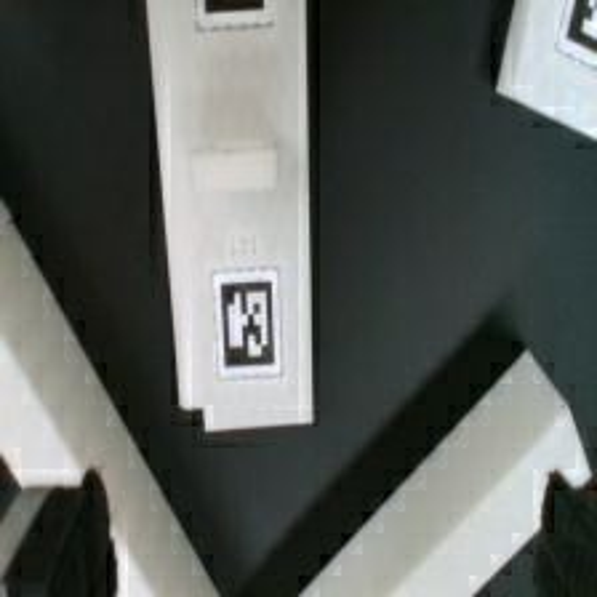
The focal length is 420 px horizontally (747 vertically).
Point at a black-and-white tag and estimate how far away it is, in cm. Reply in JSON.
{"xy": [246, 302], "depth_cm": 16.1}
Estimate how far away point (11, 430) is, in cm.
15.4
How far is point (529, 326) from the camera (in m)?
0.181
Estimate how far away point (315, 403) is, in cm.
18.4
